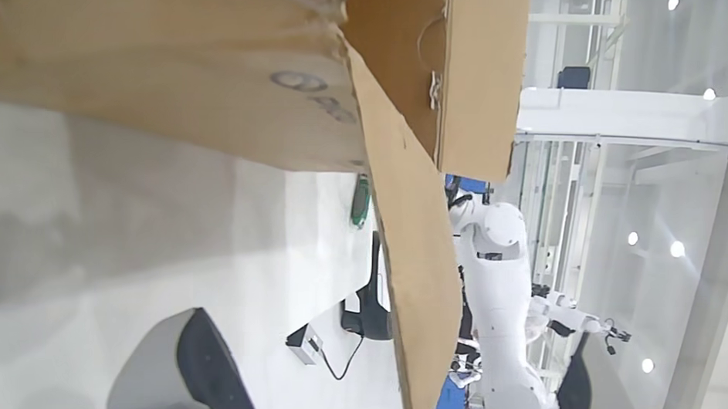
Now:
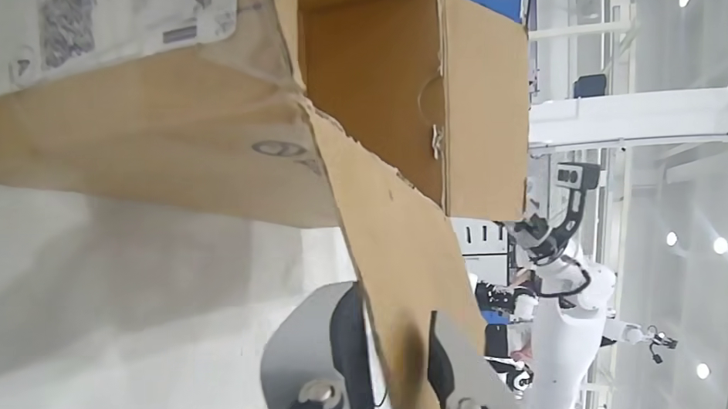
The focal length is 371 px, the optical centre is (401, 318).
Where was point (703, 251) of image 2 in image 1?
[661, 253]
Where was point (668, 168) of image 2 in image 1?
[638, 169]
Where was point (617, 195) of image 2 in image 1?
[588, 191]
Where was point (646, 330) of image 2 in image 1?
[603, 322]
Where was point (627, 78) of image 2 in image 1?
[610, 74]
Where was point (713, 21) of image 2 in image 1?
[698, 27]
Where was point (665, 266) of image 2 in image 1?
[624, 264]
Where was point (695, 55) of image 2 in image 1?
[676, 59]
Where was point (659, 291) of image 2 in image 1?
[616, 287]
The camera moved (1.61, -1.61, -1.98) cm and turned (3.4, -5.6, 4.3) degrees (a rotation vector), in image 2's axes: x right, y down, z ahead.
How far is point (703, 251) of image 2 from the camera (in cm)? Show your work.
In image 1: (661, 253)
Lens distortion: too large to triangulate
Estimated depth ≈ 534.6 cm
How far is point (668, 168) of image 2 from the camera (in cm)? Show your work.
In image 1: (638, 169)
Lens distortion: too large to triangulate
Estimated depth ≈ 572.5 cm
